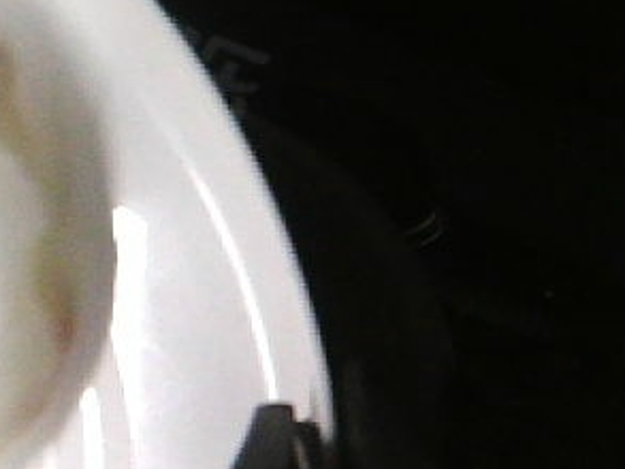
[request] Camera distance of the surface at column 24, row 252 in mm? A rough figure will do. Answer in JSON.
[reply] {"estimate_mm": 139}
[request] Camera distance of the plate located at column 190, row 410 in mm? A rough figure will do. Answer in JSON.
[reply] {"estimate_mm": 134}
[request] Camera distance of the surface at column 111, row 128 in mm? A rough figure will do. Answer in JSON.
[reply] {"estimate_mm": 137}
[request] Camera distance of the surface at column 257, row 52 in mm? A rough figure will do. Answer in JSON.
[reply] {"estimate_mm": 197}
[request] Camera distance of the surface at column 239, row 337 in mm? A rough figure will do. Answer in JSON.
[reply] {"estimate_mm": 129}
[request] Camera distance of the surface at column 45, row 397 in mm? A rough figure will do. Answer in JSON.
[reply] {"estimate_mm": 141}
